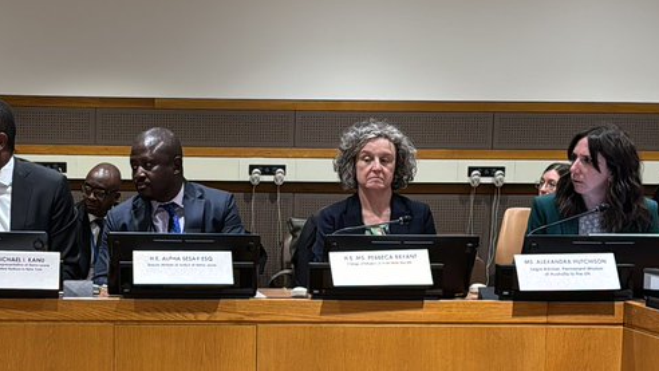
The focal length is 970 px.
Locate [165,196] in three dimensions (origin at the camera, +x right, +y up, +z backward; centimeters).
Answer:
(-66, -4, -391)

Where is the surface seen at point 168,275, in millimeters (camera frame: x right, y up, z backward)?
(-488, -271, -2920)

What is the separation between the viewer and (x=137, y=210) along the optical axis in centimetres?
392

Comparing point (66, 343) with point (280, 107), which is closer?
point (66, 343)

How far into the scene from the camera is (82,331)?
2863mm

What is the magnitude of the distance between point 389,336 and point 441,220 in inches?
132

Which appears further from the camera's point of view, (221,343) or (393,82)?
(393,82)

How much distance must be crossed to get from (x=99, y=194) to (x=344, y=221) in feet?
5.99

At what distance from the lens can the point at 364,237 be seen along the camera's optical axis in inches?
122

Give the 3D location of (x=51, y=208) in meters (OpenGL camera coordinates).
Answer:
(-1.07, -0.08, -3.65)

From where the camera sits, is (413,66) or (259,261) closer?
(259,261)

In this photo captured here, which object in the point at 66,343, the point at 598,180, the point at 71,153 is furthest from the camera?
the point at 71,153

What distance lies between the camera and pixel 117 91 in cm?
583

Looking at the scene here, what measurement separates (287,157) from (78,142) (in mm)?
1279

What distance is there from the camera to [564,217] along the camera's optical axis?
404 cm

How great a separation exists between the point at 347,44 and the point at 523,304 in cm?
324

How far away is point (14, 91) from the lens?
5.68 metres

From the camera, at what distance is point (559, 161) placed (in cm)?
645

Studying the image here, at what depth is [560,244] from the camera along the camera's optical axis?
10.6ft

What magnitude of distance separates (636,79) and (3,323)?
15.7 feet

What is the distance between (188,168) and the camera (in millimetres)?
5923

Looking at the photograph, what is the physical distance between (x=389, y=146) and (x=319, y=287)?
926mm

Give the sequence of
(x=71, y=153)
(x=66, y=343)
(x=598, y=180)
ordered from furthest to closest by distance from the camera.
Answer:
(x=71, y=153), (x=598, y=180), (x=66, y=343)
